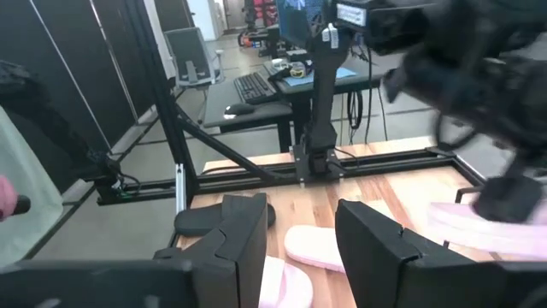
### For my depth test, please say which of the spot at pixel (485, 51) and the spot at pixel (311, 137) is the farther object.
the spot at pixel (311, 137)

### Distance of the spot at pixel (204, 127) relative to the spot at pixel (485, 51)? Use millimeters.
974 millimeters

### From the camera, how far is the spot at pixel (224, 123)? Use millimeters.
1093 millimeters

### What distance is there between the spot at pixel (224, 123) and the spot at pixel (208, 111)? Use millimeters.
154 millimeters

